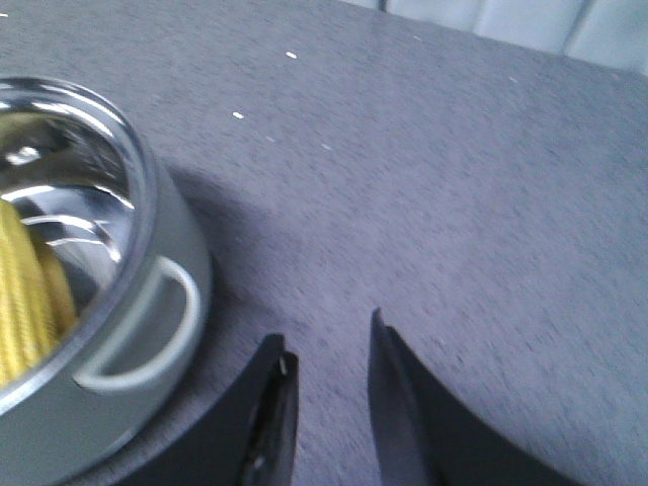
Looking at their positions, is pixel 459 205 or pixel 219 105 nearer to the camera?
pixel 459 205

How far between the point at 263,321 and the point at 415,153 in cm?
20.3

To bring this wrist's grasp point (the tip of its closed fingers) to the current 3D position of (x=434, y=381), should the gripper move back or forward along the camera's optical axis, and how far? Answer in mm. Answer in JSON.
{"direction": "back", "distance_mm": 28}

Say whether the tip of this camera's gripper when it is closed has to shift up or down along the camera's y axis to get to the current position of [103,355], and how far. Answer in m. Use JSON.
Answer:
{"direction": "down", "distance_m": 0.027}

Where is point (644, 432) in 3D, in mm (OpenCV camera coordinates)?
(208, 130, 323)

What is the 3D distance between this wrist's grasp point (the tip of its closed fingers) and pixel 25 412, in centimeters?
17.6

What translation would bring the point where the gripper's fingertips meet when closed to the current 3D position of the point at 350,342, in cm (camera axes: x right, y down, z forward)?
(1.9, 4.9, 24.5)

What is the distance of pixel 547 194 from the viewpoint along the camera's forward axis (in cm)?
42.1

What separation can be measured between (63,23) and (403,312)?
497 millimetres

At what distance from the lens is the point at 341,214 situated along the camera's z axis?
41.9 cm

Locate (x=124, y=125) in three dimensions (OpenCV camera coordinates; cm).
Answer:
(-11.6, -6.2, 29.5)

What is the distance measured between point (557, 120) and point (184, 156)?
1.129 feet

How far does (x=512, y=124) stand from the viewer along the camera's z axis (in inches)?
18.24

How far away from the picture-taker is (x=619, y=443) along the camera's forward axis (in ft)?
1.051

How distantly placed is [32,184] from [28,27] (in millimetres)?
292

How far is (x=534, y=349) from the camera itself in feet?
1.161

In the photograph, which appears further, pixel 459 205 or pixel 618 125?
pixel 618 125

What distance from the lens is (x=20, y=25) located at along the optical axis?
1.862 ft

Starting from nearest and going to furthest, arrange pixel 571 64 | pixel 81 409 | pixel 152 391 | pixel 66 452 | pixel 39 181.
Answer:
pixel 81 409 < pixel 66 452 < pixel 152 391 < pixel 39 181 < pixel 571 64

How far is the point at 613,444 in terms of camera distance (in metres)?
0.320

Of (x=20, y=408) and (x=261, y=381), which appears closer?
(x=261, y=381)

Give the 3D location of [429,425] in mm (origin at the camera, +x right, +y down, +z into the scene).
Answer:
(16, 29, 74)

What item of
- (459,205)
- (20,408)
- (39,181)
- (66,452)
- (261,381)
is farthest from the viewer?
(459,205)

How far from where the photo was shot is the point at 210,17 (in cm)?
56.2

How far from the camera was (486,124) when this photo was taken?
1.524ft

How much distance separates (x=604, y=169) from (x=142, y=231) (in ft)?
1.256

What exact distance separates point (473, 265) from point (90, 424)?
0.281m
